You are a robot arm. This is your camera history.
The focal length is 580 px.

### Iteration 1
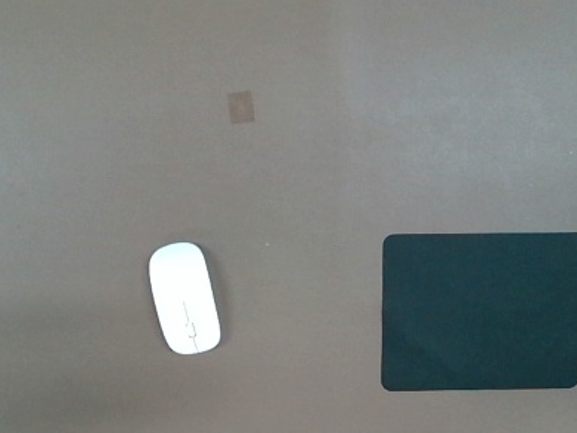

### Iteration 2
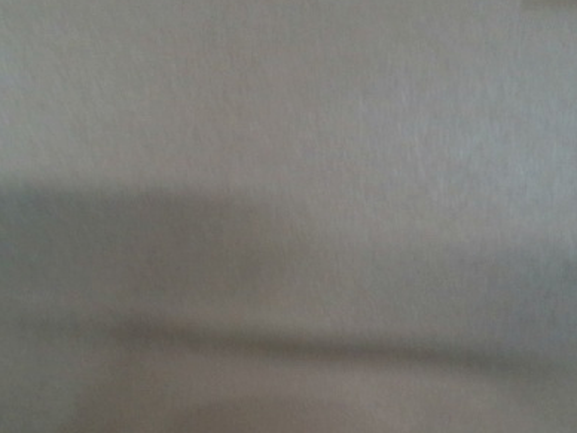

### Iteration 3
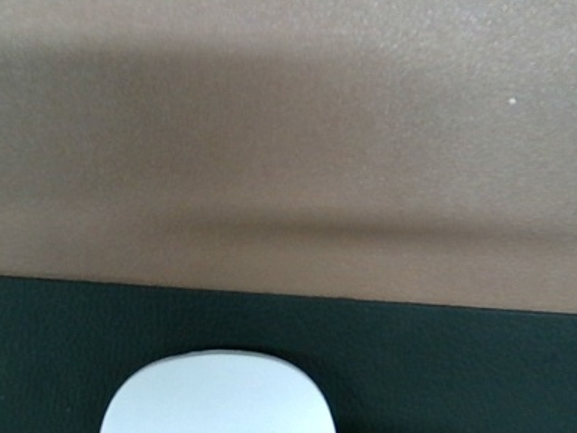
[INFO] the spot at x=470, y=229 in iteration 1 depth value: 592 millimeters
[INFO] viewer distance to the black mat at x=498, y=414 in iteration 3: 150 millimeters
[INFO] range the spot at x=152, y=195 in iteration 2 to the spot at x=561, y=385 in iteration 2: 115 millimeters
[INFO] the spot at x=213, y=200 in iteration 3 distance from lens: 135 millimeters
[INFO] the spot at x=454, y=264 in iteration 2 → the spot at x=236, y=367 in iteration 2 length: 60 millimeters
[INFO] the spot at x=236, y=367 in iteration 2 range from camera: 143 millimeters
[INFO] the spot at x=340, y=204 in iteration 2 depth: 143 millimeters
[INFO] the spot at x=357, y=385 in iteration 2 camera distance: 145 millimeters
